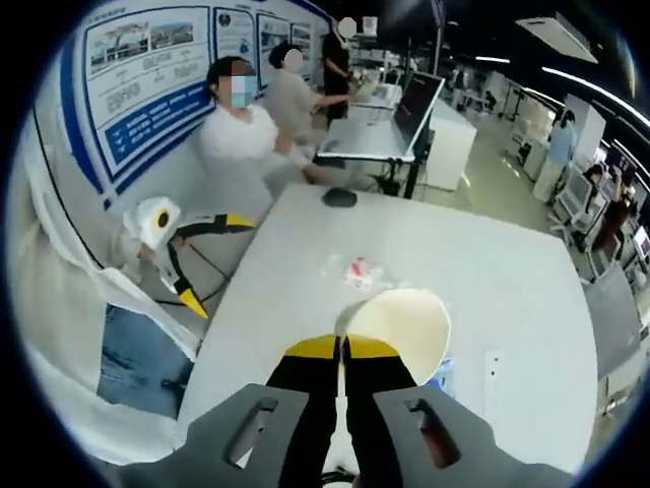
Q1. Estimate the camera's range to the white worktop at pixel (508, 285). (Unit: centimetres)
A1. Depth: 43 cm.

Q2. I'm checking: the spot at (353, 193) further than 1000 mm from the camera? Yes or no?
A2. No

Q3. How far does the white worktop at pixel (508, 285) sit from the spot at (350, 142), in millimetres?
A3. I'd say 614 mm.

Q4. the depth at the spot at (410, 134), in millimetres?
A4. Looks like 517 mm.

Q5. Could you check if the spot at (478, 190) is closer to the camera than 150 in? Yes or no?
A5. Yes

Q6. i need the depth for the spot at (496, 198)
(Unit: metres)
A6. Roughly 2.09 m from the viewpoint.

